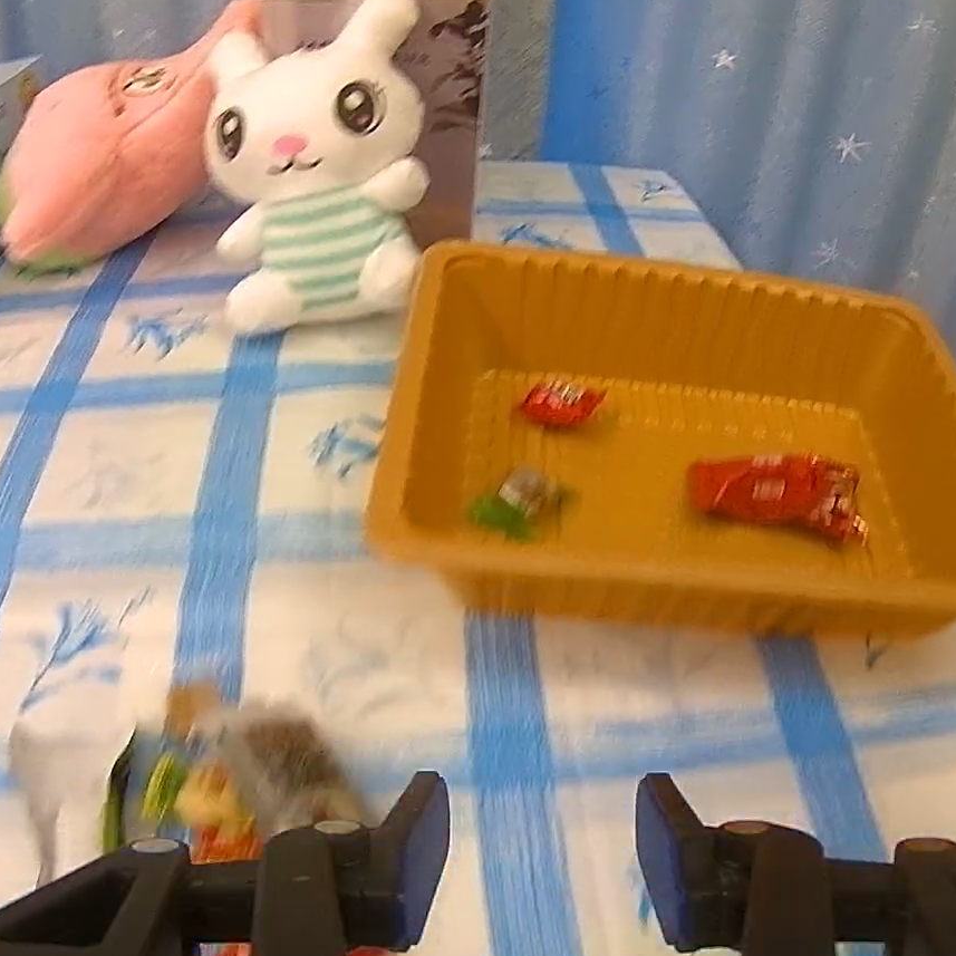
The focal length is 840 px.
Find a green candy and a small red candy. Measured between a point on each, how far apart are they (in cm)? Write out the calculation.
Green candy: at (512, 500), depth: about 35.9 cm
Small red candy: at (560, 401), depth: about 40.4 cm
Offset across the image: about 5.8 cm
Depth offset = 40.4 - 35.9 = 4.5 cm
Total distance = sqrt(offset across the image^2 + depth offset^2) = sqrt(5.8^2 + 4.5^2) = 7.3 cm
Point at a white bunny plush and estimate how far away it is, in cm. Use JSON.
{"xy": [316, 174], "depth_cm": 38.9}
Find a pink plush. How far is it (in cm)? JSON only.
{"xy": [110, 162], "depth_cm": 42.3}
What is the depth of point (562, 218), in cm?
58.4
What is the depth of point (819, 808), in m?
0.302
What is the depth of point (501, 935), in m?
0.261
